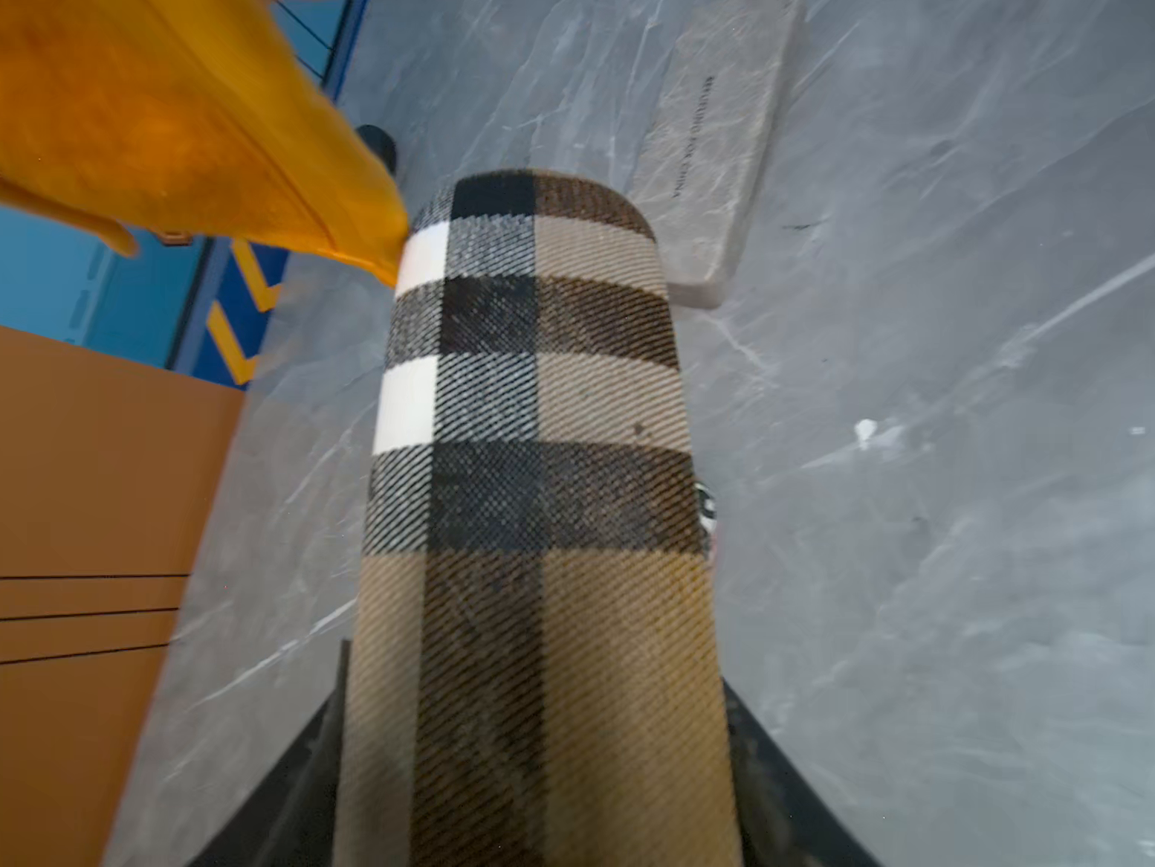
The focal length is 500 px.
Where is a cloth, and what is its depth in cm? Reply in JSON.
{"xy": [537, 738], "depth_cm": 6.7}
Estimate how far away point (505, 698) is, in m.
0.068
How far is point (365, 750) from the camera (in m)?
0.071
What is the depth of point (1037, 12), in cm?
22.9
